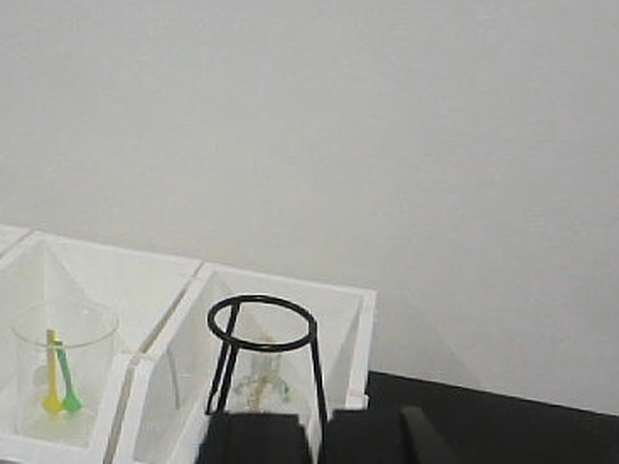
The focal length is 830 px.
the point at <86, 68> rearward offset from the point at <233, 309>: 0.117 m.
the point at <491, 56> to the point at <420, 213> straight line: 0.149 m.
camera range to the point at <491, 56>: 0.697 m.
